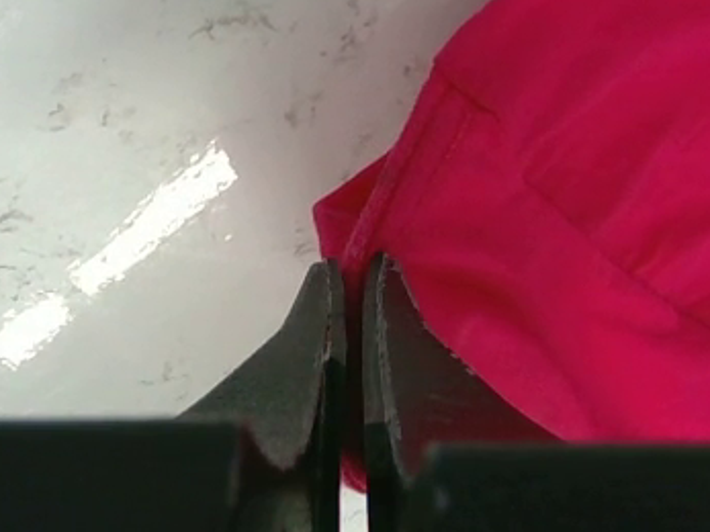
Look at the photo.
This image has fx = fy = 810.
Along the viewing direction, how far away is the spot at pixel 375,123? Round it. 0.21 m
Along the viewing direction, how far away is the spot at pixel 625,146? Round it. 0.22 m
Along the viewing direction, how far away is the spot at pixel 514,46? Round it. 0.19 m
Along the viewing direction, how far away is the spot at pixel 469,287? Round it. 0.22 m
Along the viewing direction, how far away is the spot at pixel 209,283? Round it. 0.22 m
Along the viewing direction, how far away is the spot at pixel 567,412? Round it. 0.25 m
